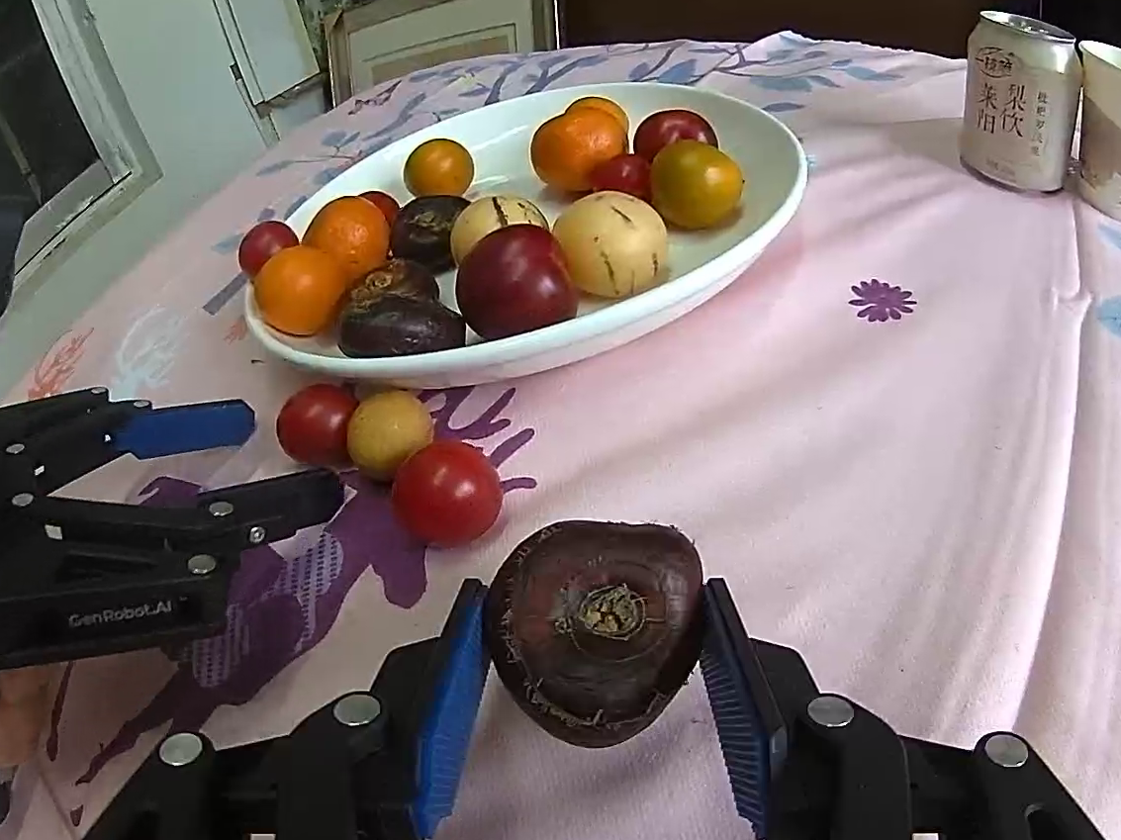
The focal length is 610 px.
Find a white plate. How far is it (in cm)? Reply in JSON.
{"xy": [507, 359], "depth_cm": 16.9}
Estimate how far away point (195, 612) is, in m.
0.12
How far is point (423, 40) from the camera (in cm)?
107.1
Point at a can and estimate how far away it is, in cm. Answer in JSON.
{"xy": [1024, 68], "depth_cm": 19.5}
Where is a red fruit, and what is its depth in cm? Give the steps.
Position in the image: (513, 283)
Edges: (456, 298), (566, 263)
Apparent size = sqrt((566 - 456)^2 + (298 - 263)^2) = 115 px
Physical size ≈ 3.7 cm
Depth = focal length * physical size / apparent size = 610 * 3.7 / 115 = 19.6 cm
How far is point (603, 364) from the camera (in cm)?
20.7
